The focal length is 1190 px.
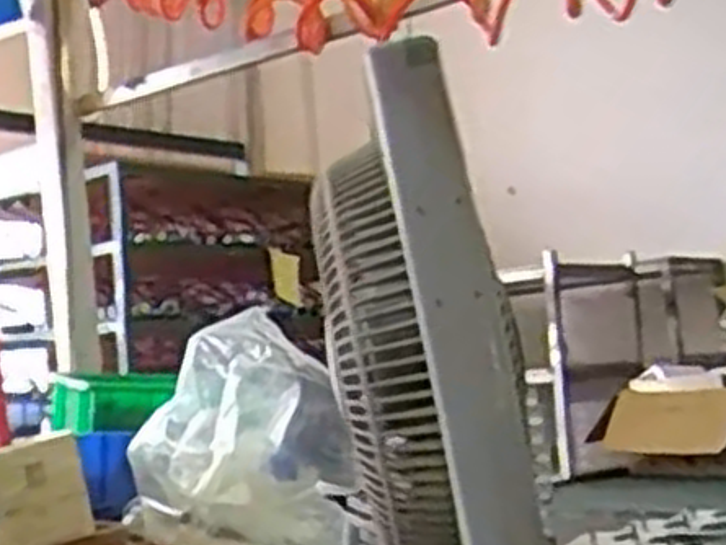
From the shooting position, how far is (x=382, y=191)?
0.800 metres

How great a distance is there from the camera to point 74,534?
107.4cm

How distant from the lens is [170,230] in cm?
222.2

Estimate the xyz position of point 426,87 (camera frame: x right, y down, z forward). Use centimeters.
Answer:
(3.9, -11.5, 74.9)

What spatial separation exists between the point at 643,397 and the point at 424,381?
4.687ft

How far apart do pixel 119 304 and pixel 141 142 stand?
82.0 cm

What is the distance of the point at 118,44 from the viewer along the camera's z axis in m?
1.490

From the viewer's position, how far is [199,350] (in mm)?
1093

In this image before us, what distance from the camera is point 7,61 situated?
7.714ft

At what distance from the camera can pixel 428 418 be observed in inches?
29.99

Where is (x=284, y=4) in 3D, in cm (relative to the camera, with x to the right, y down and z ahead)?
(-7.6, -25.9, 116.3)

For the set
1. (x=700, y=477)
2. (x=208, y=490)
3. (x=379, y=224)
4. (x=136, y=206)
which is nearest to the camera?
(x=379, y=224)

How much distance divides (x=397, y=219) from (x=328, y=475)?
395mm

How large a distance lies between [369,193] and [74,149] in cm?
80.6

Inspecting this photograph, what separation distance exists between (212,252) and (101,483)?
3.360 feet

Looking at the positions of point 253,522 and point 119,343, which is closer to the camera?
point 253,522

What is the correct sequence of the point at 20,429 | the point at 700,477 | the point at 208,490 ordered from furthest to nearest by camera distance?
the point at 700,477 > the point at 20,429 > the point at 208,490

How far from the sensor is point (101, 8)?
1506 millimetres

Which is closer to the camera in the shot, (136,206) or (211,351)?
(211,351)

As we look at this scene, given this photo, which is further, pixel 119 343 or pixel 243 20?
pixel 119 343

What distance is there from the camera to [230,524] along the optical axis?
3.456 feet

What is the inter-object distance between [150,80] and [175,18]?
0.262ft

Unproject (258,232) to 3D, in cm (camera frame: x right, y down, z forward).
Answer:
(-20.9, -8.0, 238.4)
